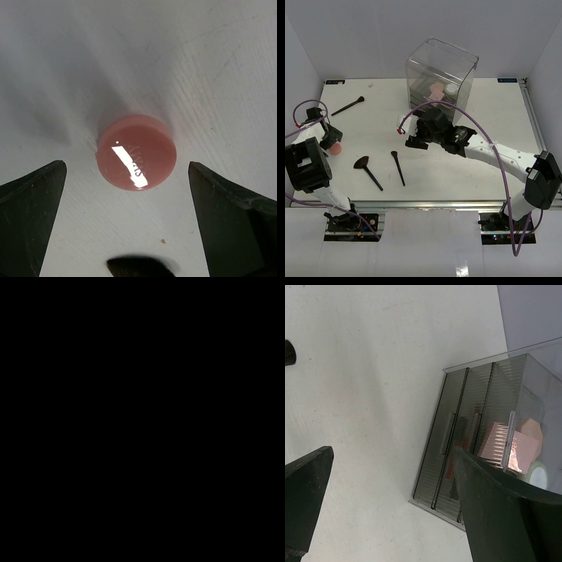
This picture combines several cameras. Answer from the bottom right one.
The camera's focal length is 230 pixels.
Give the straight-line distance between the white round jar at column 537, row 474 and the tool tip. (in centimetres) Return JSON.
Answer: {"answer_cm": 30}
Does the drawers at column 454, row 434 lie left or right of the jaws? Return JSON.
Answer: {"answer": "right"}
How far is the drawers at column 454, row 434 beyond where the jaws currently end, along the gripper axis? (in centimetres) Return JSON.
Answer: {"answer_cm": 13}
